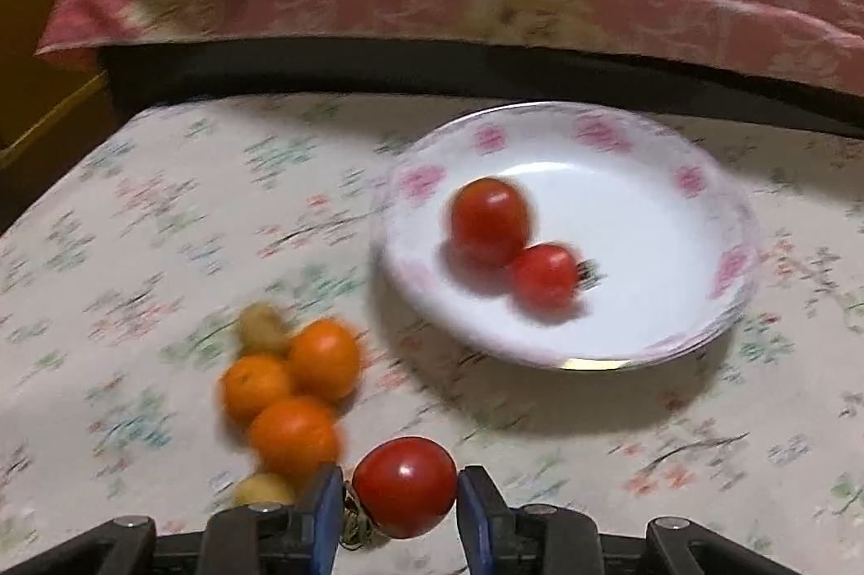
(1) Is the breadth of the red tomato @ (404, 486) smaller than 5 cm?
Solution: yep
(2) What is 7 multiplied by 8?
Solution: 56
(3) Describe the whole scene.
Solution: A gripper is at the bottom of the view with a red tomato between its jaws, above a surface covered in pale floral cloth. Two more red tomatoes sit on a white plate with pink flowers around its rim, and a cluster of orange fruits and small brownish-yellow round items lies to the left. A pink patterned cloth runs along the top, with a dark strip beneath it.
(4) Can you tell how far the red tomato @ (404, 486) is from the camera? Roughly is fine.
Solution: roughly 14 cm
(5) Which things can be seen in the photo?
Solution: A gripper, red tomatoes, small orange fruits, two small brownish-yellow round items, a plate and patterned cloth are in view.
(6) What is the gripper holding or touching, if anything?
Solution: A red tomato
